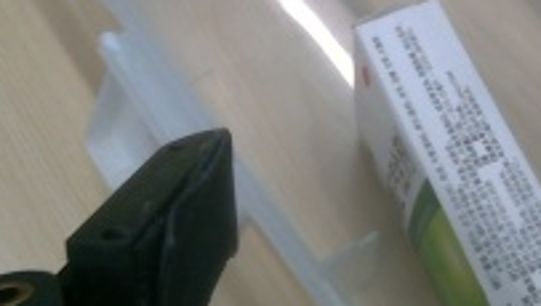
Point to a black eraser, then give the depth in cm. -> I can't tell, because I don't see any black eraser.
Tell me how far into the scene the point at (x=419, y=22) sits, measured from the camera. I need it in cm. Answer in a sentence. -> I'd say 16.3 cm.
i need the depth for the box at (x=481, y=206)
I need it in cm. Tell me briefly. -> Maybe 14.3 cm.
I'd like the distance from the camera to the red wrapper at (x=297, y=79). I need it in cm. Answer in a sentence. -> This image doesn't seem to have a red wrapper in it.
From this vantage point, how far off is the point at (x=233, y=9) in cm? Tell me briefly. -> Looks like 28.7 cm.
